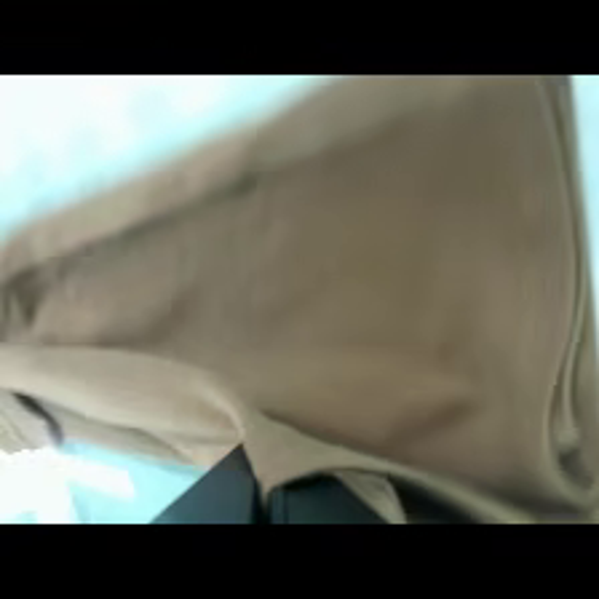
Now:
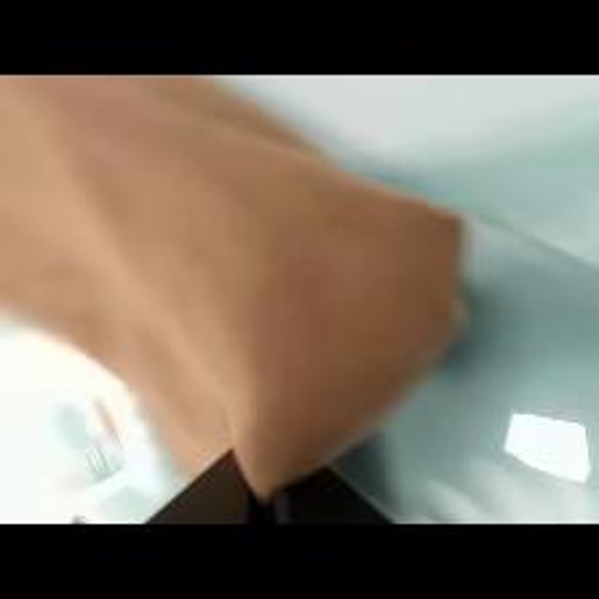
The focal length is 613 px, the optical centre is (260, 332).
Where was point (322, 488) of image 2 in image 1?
on the gripper
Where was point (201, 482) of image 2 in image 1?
on the gripper
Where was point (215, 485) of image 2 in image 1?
on the gripper
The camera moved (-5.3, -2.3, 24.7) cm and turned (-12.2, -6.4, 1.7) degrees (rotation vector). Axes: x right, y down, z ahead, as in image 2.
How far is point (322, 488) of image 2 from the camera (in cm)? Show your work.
In image 1: it moves with the camera, so can't triangulate
Depth by eye ~ 14.8 cm
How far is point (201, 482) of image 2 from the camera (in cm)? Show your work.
In image 1: it moves with the camera, so can't triangulate
Depth by eye ~ 15.0 cm
